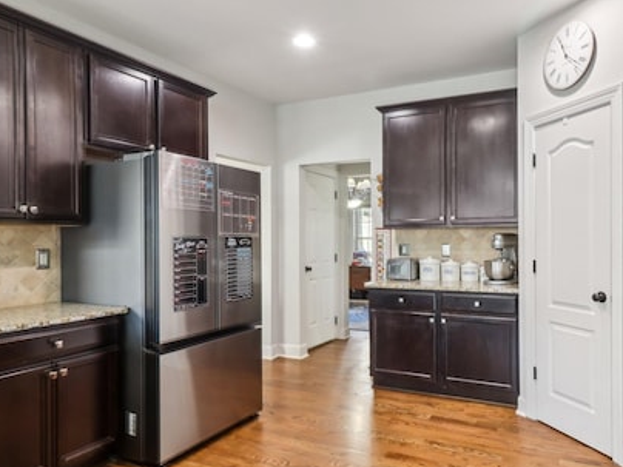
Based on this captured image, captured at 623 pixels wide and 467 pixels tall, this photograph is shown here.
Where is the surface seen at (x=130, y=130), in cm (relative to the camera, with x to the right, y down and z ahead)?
(-114, -65, 324)

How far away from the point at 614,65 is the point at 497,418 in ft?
7.77

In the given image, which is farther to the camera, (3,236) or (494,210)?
(494,210)

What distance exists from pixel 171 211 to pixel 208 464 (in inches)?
56.4

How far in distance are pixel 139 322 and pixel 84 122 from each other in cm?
123

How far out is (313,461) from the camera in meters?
2.72

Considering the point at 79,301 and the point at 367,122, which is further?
the point at 367,122

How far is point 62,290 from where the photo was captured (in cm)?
315

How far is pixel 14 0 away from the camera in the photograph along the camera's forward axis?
3.05m

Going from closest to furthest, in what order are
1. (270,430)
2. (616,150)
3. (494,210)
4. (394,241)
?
(616,150) < (270,430) < (494,210) < (394,241)

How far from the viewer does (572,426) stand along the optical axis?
2.88 m

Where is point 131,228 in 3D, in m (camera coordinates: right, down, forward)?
(-0.98, -0.02, 2.78)

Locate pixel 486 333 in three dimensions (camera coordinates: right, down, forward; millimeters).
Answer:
(1329, 760, 3547)

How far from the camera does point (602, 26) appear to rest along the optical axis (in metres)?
2.73

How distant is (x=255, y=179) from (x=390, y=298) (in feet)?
4.92

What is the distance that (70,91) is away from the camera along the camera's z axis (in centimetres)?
292

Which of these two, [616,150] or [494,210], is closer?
[616,150]

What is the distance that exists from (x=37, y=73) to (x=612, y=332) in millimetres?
3471

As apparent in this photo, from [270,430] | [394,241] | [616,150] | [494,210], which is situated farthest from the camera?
[394,241]

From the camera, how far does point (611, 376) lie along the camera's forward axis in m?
2.61

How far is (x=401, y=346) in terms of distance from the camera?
391 centimetres

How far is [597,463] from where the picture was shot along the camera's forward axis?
2.55m

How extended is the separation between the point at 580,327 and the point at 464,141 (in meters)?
1.77
